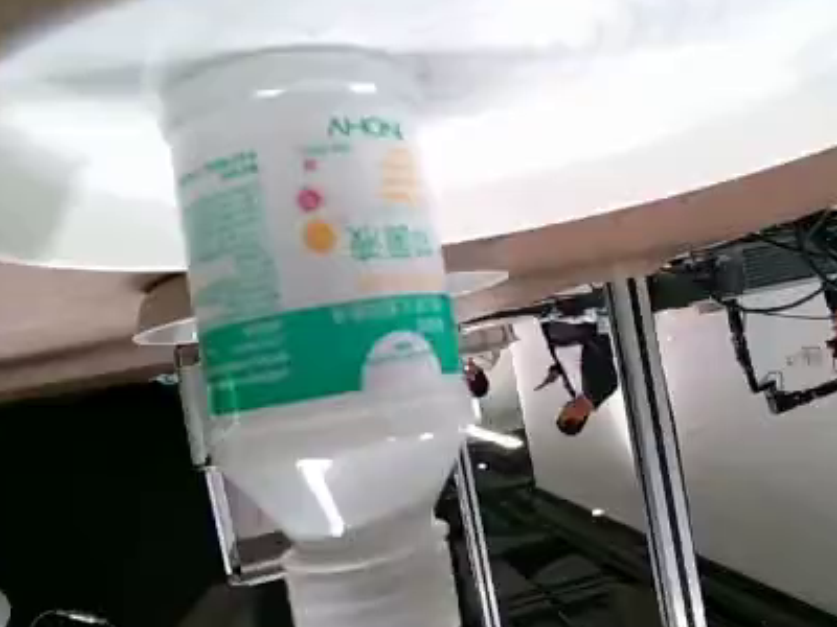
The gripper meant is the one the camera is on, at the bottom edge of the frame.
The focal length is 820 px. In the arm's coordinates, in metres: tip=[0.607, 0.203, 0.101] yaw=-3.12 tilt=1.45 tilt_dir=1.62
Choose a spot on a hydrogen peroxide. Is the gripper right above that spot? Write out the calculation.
Hydrogen peroxide: at (319, 364)
Going straight down, the gripper lands at: (435, 615)
Offset right in the image ≈ -0.006 m
Offset up in the image ≈ 0.027 m
Image right, in the arm's axes = (cos(yaw), sin(yaw)) = (cos(-3.12), sin(-3.12)) = (-1.000, -0.022)
Image up, in the arm's axes = (-sin(yaw), cos(yaw)) = (0.022, -1.000)
Move = offset right · image right + offset up · image up = -0.006 · (-1.000, -0.022) + 0.027 · (0.022, -1.000) = (0.007, -0.027) m
Goal = tip + move = (0.607, 0.203) + (0.007, -0.027) = (0.614, 0.176) m
Distance to move = √(0.007² + (-0.027)²) = 0.028 m
Lined up (within 0.02 m)? 0.028 ≥ 0.02, so no
